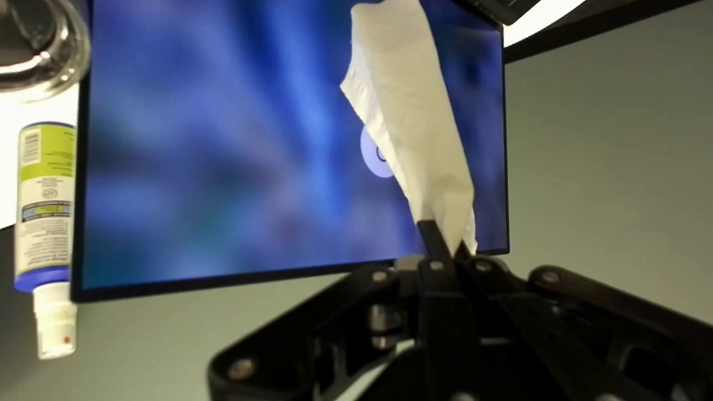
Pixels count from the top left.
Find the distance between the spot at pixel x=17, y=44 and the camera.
13.4 centimeters
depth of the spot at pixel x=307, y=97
23.9 centimeters
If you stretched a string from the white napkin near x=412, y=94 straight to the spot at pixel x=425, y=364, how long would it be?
12.3 centimeters
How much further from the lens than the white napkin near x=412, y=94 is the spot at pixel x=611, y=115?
185.5 centimeters
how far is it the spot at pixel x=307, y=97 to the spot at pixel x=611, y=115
223.3 centimeters
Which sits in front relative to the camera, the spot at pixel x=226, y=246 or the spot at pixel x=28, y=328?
the spot at pixel x=226, y=246
